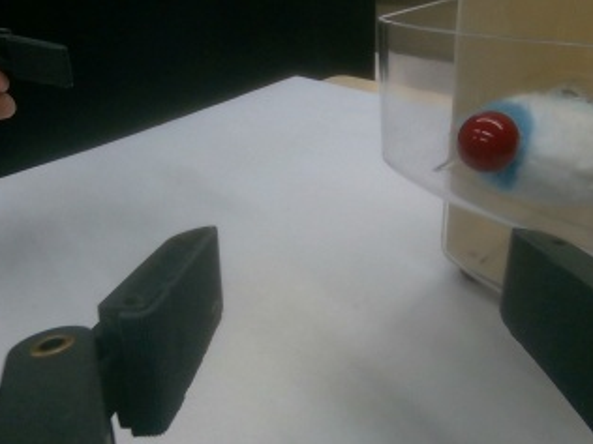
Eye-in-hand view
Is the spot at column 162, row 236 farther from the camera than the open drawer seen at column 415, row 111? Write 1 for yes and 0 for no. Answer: 1
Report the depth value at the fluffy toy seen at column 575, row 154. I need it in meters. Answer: 0.102m.
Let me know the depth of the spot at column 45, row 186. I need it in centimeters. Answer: 45.8cm.
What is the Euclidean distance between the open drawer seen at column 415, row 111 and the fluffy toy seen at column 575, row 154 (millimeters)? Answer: 56mm.
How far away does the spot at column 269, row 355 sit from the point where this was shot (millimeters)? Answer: 234mm.
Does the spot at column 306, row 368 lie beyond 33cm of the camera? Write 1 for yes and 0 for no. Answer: 0
